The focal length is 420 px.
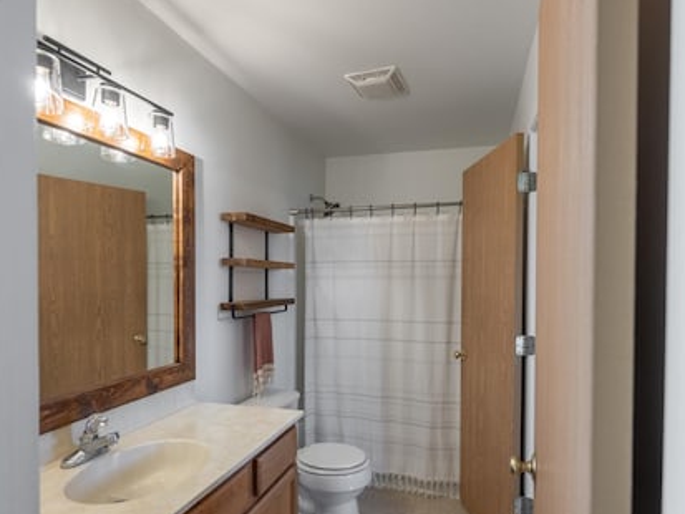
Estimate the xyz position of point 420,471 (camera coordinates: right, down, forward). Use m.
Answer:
(0.52, 1.42, 2.69)

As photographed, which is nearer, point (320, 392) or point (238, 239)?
point (238, 239)

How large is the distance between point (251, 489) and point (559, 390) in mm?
1246

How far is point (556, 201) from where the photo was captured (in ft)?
2.06

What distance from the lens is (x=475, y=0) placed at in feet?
5.38

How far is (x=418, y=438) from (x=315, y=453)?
76 centimetres

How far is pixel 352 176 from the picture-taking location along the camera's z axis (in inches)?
145

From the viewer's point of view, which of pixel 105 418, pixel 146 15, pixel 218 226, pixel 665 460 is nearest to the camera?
pixel 665 460

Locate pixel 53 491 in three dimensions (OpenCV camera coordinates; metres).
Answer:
(-0.79, 0.65, 1.18)

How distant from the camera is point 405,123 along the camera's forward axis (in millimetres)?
2892

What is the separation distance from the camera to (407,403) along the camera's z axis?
2765 mm

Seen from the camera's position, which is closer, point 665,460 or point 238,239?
point 665,460

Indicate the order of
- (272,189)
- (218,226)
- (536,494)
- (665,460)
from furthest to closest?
(272,189), (218,226), (536,494), (665,460)

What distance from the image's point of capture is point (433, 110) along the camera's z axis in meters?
2.66

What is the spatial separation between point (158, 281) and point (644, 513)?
5.85 feet

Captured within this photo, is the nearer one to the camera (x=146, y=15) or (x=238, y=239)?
(x=146, y=15)

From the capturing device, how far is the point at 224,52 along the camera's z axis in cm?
207

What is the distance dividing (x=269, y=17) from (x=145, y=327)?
1376 mm

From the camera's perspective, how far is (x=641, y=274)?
0.45 metres

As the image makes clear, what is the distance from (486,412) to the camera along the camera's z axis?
2139 millimetres

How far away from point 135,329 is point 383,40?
164 cm

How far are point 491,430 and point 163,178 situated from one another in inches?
77.5

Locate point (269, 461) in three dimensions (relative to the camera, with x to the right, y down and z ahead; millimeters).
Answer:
(-267, 765, 1552)
